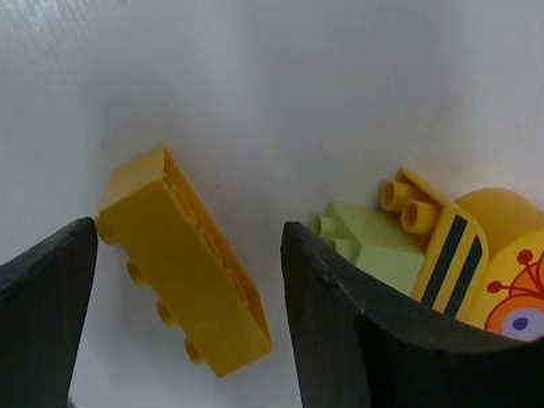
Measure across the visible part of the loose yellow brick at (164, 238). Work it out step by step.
Real size ≈ 6.9 cm
Edges: (119, 169), (246, 366)
Apparent size = √((246 - 119)² + (366 - 169)²) = 234 px
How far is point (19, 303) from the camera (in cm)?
9.1
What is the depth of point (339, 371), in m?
0.08
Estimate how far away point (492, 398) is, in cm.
4.4
